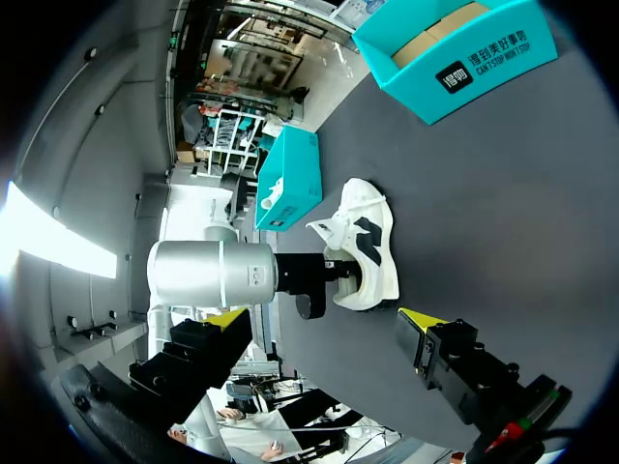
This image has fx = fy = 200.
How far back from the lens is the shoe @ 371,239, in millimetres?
384 mm
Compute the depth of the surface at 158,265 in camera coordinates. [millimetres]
197 mm
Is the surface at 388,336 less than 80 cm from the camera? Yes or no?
yes
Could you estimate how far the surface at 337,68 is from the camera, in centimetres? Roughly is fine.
221 cm
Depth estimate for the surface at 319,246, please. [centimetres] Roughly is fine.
65 cm
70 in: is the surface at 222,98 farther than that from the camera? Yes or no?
yes
